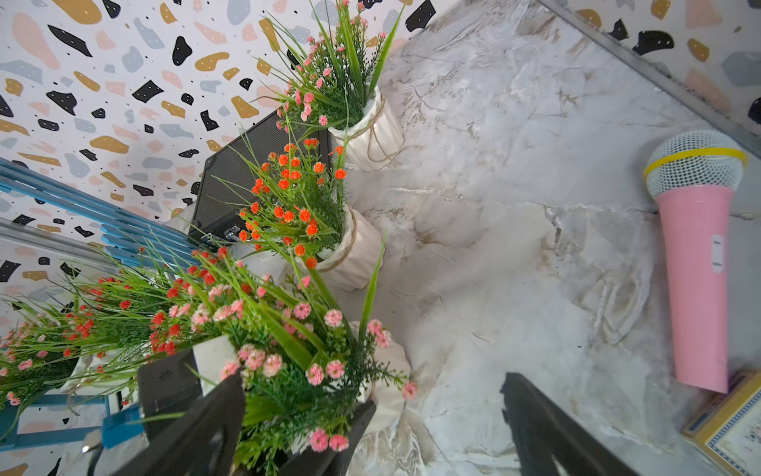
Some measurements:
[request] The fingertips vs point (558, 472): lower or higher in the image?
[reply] higher
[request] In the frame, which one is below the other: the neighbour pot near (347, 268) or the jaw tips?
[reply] the jaw tips
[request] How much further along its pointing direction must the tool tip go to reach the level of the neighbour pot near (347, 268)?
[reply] approximately 0.192 meters
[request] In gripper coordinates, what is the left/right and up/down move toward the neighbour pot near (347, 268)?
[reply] left: 0.033 meters, down: 0.078 meters
